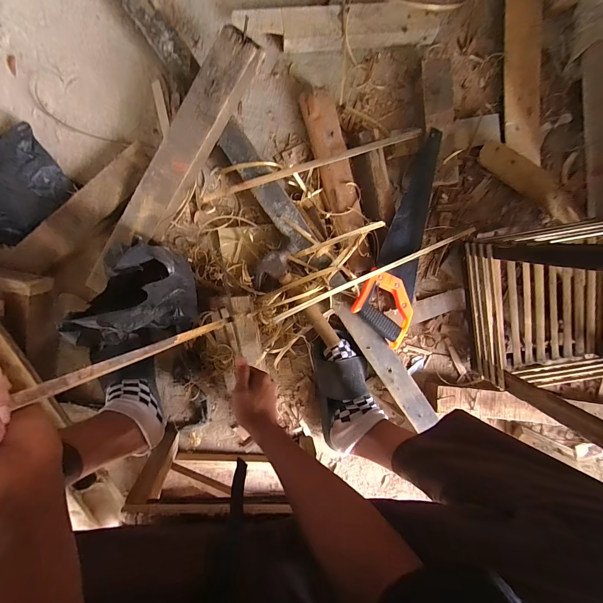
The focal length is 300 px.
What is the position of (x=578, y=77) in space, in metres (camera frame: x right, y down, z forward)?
(0.608, -0.492, 0.657)

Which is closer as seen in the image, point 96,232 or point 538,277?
point 96,232

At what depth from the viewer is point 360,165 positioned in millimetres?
612

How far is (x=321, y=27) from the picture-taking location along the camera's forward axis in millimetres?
577

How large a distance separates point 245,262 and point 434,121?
47.5 cm

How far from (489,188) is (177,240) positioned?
696 mm

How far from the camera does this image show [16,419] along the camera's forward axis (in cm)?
20.3

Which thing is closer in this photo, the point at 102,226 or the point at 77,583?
the point at 77,583

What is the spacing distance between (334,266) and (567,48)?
2.364 feet

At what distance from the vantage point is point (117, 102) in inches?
23.06

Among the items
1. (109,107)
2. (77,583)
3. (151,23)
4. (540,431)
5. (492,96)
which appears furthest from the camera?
(540,431)

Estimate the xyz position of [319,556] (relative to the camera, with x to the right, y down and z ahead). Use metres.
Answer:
(0.022, 0.305, 0.358)

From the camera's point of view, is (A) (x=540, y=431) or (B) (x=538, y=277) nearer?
(B) (x=538, y=277)

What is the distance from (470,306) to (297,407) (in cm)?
44.3

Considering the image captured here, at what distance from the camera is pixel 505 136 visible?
664mm

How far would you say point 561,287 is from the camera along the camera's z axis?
25.78 inches

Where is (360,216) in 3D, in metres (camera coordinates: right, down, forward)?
(0.122, -0.174, 0.613)

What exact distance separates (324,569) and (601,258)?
0.509 m

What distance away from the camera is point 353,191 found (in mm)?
607

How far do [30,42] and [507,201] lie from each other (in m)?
1.020

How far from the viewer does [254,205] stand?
0.617 meters

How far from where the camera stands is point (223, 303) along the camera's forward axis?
0.558 metres

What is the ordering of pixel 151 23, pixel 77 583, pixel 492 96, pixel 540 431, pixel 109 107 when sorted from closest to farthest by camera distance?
pixel 77 583, pixel 151 23, pixel 109 107, pixel 492 96, pixel 540 431
